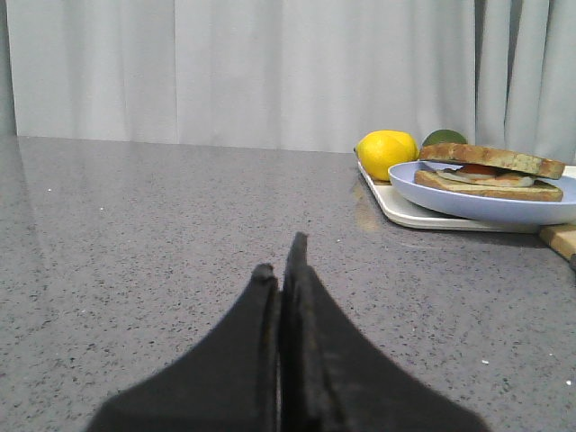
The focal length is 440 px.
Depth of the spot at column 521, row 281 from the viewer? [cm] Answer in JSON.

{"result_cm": 35.8}

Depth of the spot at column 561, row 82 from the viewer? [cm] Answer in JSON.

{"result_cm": 74.6}

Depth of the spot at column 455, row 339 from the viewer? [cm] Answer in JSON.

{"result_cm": 28.0}

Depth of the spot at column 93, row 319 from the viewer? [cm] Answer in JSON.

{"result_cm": 28.5}

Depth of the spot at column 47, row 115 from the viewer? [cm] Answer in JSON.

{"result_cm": 78.2}

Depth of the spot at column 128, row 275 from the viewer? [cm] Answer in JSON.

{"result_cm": 34.2}

